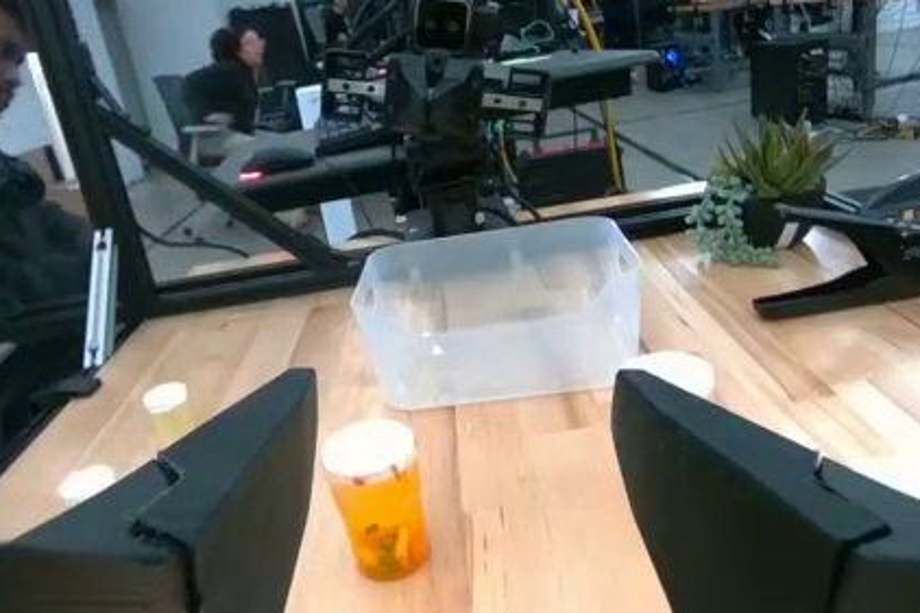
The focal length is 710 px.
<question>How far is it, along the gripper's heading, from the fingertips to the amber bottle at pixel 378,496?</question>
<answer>17.4 cm</answer>
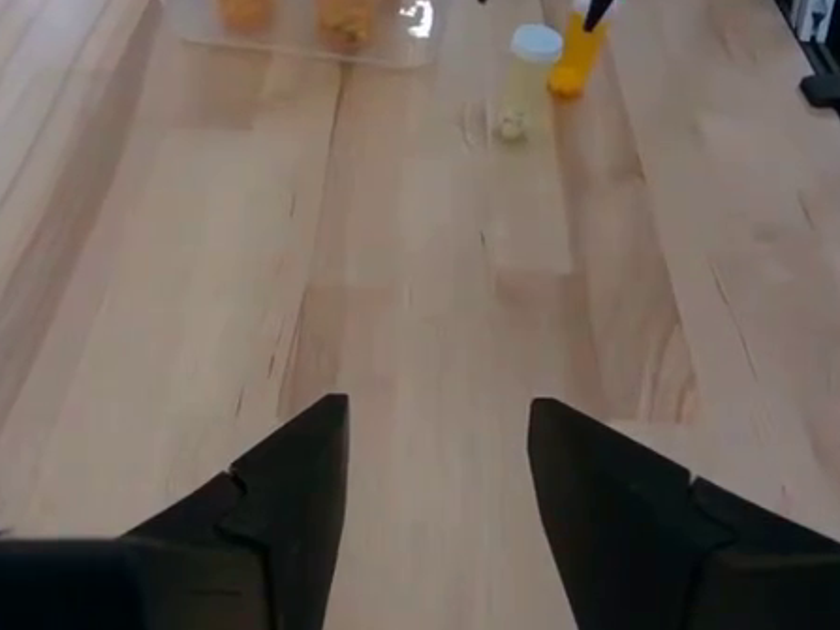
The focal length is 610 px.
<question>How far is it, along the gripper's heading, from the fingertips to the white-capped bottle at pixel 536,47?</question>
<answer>24.7 cm</answer>
